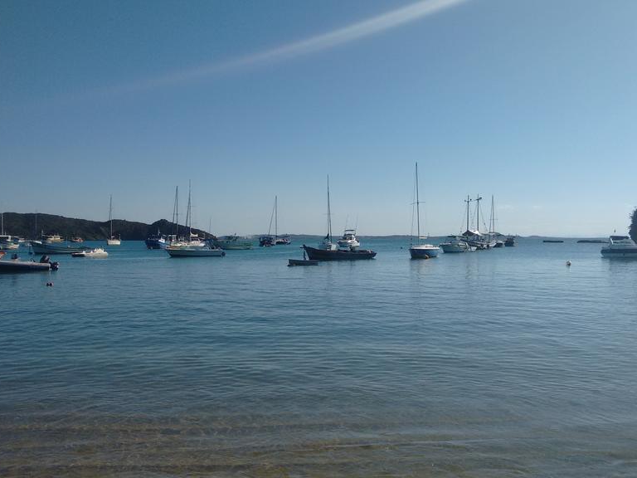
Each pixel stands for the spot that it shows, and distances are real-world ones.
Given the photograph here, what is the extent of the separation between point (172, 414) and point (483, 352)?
29.4 ft

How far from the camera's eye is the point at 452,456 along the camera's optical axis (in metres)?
7.15

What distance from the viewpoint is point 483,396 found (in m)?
9.94

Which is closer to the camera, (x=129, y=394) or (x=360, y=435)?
(x=360, y=435)

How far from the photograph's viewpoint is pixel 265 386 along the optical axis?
10.6 metres

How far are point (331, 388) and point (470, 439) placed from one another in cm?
337

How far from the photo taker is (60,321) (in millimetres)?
20022

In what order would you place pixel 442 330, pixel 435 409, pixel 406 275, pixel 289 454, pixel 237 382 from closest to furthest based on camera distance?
1. pixel 289 454
2. pixel 435 409
3. pixel 237 382
4. pixel 442 330
5. pixel 406 275

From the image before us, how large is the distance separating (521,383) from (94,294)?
2749cm

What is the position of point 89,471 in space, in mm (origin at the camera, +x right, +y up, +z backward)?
(-3034, -3082, -6514)

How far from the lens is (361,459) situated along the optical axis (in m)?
7.01

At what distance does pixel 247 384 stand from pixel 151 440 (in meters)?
3.26

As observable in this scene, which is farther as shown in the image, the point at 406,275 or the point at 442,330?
the point at 406,275

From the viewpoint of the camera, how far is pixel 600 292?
31101 mm

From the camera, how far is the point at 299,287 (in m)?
35.2

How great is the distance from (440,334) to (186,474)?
1187 centimetres

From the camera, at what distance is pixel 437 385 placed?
10.7 metres

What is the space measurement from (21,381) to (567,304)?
2399 centimetres

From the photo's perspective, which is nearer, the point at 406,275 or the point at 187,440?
the point at 187,440

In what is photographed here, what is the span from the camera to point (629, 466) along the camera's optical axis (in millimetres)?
6821

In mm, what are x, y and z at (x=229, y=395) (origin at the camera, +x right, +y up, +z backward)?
(-1785, -3133, -9917)

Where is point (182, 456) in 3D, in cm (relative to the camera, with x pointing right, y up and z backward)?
(-192, -309, -701)

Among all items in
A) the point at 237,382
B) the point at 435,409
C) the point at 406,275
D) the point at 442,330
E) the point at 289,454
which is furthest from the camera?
the point at 406,275
